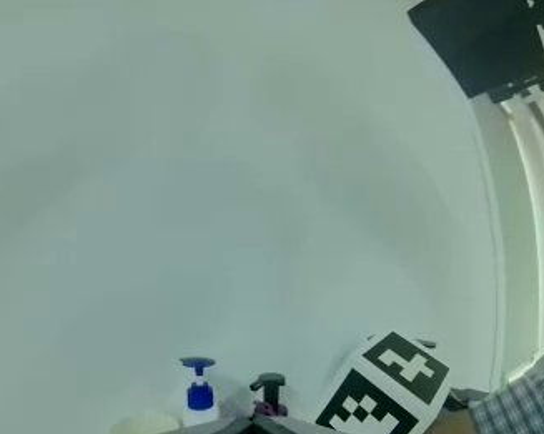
Operator: Say the depth of the surface at [180, 335]. No need to be exact.
Robot: 11in
Operator: Camera-to-surface at [420, 303] range? No need to be exact.
Robot: 19in
Operator: how much behind the surface at [59, 305] is the surface at [208, 190]
No need to be exact.
Robot: 5in
Operator: How much farther into the scene does the surface at [440, 212] lie than the surface at [147, 346]? No need to be exact.
Robot: 13in
Operator: Check whether the distance from the camera to the surface at [290, 220] exceeds 8.3in. (Y/N)
Robot: Y
Operator: How far from the surface at [208, 190] is the surface at [59, 305]? No need to be exact.
Robot: 9in
